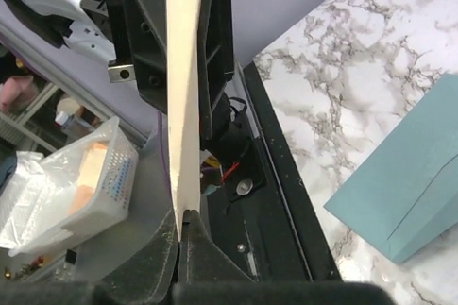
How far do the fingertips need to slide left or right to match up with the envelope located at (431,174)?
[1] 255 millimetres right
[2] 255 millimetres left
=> [1] 255 millimetres right
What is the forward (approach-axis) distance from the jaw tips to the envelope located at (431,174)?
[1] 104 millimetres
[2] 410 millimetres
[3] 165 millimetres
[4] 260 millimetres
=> [3] 165 millimetres
